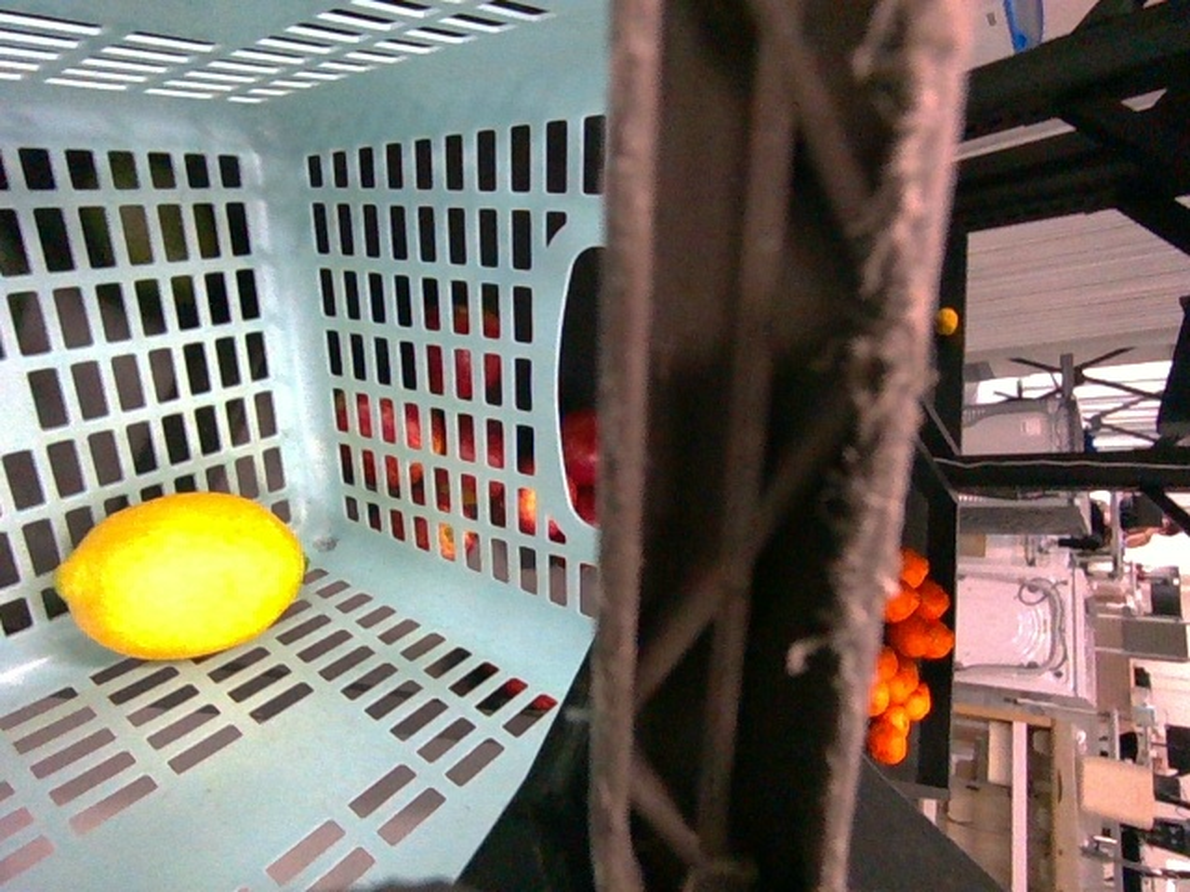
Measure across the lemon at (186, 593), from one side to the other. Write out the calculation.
Actual size: about 6.0 cm
Edges: (159, 499), (204, 655)
Apparent size = sqrt((204 - 159)^2 + (655 - 499)^2) = 162 px
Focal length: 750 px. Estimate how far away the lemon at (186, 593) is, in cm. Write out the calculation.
Depth = focal length * actual size / apparent size = 750 * 6.0 / 162 = 27.8 cm
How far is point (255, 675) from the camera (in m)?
0.28
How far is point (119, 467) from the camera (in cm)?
28.6
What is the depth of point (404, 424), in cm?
31.4
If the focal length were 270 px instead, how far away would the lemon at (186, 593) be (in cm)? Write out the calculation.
Depth = focal length * actual size / apparent size = 270 * 6.0 / 162 = 10.0 cm
